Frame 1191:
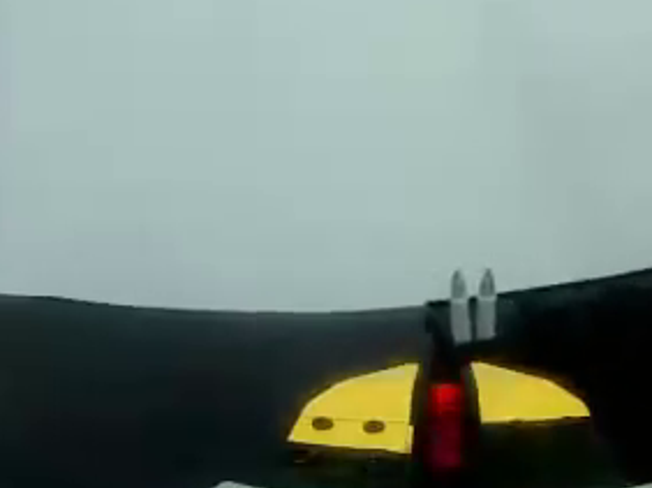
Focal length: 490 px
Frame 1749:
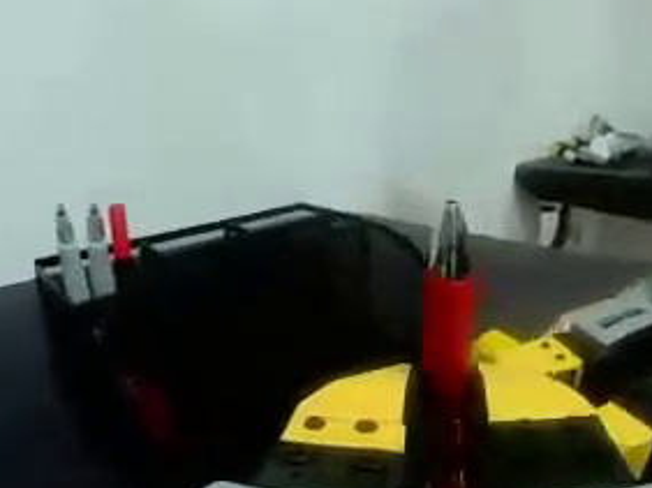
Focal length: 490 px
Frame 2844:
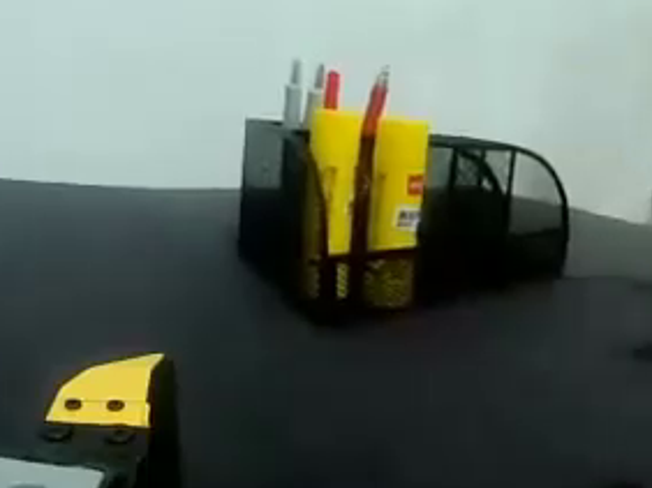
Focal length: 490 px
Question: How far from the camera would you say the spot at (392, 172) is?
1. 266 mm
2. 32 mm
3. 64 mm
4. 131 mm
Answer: 1. 266 mm

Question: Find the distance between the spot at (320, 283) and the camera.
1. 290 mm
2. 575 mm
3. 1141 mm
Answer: 1. 290 mm

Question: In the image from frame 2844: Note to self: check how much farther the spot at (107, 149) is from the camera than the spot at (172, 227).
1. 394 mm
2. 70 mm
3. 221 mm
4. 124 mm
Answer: 4. 124 mm

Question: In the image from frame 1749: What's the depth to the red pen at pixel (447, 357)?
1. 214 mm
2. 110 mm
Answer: 2. 110 mm

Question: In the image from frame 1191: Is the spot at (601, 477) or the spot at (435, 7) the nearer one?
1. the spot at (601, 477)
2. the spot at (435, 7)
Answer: 1. the spot at (601, 477)

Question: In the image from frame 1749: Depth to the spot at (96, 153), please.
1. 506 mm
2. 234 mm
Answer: 1. 506 mm

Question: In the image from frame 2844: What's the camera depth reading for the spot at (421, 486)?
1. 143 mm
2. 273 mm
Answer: 1. 143 mm

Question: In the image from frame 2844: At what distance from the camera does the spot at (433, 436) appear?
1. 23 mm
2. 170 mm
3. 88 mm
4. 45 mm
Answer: 2. 170 mm

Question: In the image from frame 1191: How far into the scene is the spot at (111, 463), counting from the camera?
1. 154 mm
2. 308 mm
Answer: 2. 308 mm

